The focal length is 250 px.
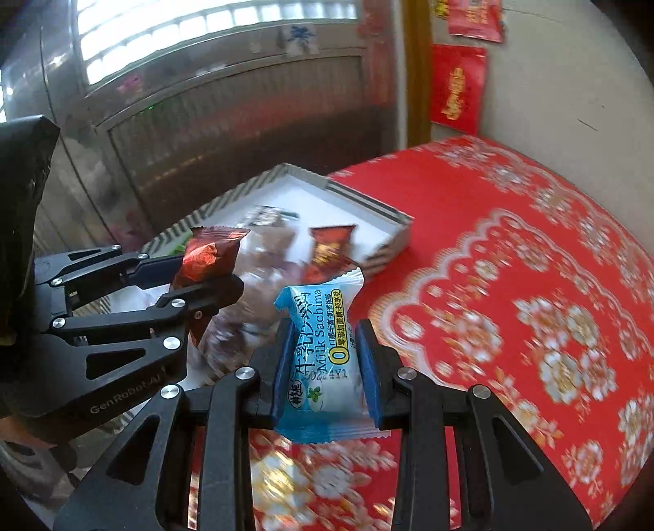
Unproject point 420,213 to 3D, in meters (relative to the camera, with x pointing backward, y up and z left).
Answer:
(-0.299, 0.068, -0.123)

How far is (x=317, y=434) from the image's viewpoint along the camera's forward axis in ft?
0.28

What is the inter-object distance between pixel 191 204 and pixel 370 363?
1.782 feet

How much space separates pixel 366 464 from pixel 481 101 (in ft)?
2.44

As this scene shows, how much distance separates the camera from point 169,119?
0.36 metres

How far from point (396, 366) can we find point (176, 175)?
0.54 metres

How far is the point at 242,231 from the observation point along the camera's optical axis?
5.47 inches

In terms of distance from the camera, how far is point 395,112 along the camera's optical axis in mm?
621

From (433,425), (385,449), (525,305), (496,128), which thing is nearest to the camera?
(433,425)

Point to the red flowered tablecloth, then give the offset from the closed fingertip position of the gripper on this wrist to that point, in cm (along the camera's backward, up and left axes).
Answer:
(531, 286), offset (-7.3, 1.6, -22.3)

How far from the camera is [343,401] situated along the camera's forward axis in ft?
0.28

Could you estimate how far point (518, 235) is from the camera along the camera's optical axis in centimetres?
25.3

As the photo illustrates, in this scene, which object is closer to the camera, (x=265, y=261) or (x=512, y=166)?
(x=265, y=261)

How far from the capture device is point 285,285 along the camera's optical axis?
0.621 feet

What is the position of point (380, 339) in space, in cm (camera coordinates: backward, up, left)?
(-19.6, -5.9, -4.6)

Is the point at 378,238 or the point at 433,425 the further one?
the point at 378,238

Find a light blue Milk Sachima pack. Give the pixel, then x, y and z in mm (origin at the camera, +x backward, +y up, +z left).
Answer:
(321, 360), at (-96, -37, 1)

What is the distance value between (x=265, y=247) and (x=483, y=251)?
233 mm

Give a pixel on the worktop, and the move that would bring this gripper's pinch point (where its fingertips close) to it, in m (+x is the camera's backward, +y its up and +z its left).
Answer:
(531, 245), offset (-0.110, 0.064, -0.264)

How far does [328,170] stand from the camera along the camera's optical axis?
64.3cm
